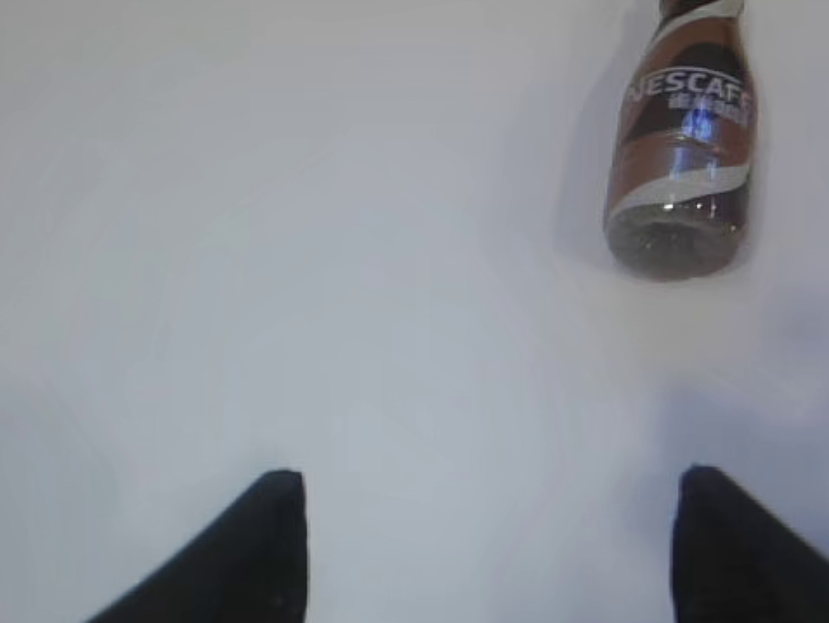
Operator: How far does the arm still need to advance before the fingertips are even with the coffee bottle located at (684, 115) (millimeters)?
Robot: 246
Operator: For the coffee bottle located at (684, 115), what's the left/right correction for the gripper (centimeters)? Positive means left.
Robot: -8.0
